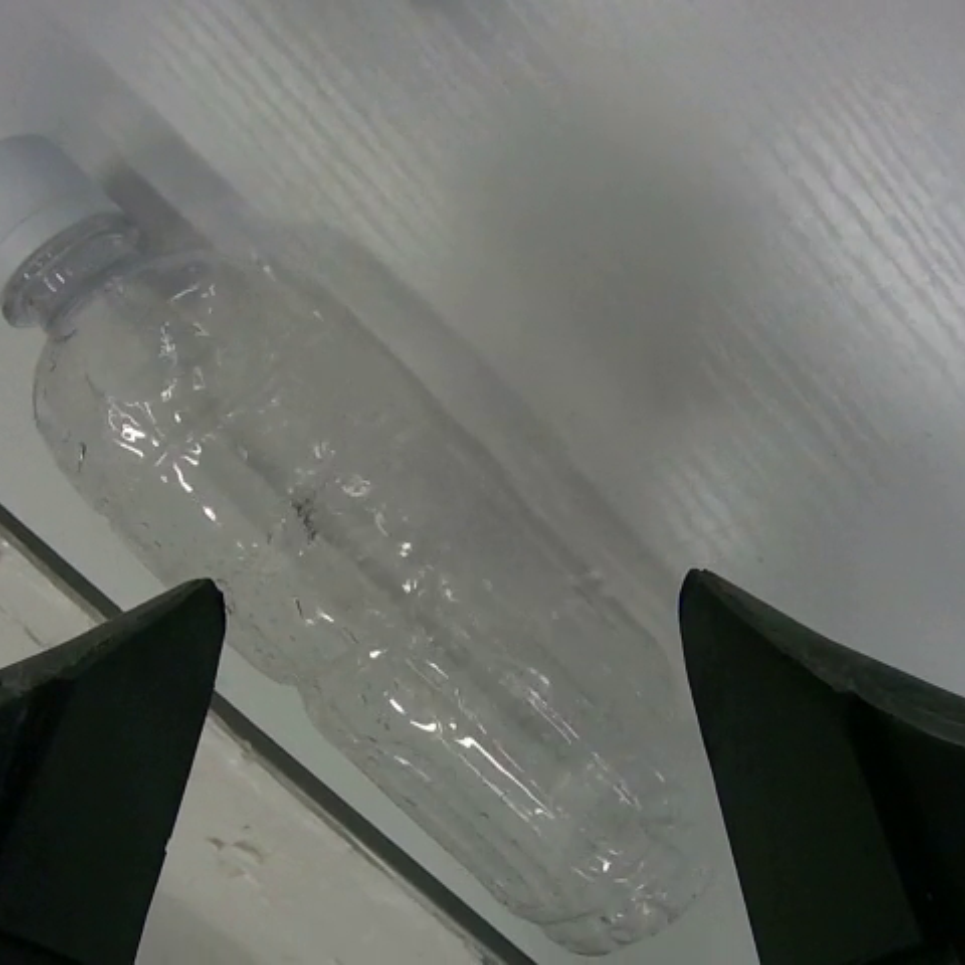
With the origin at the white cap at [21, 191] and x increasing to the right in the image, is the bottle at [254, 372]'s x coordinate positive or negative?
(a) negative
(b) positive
(b)
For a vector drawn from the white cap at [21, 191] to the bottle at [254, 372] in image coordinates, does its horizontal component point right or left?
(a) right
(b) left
(a)
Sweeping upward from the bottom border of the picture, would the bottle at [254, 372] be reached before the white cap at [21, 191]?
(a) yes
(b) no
(a)
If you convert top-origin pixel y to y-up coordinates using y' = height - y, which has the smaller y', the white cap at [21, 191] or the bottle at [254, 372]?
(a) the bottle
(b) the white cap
(a)
